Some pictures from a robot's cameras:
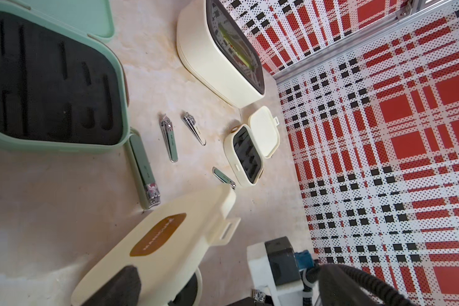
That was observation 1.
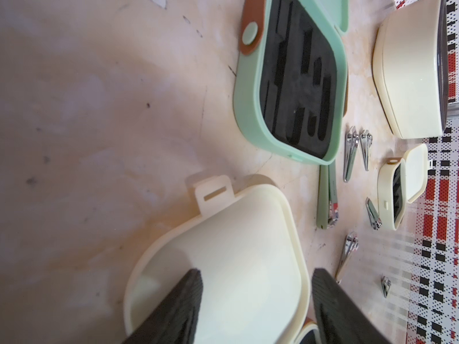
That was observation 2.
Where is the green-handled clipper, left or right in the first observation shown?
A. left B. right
A
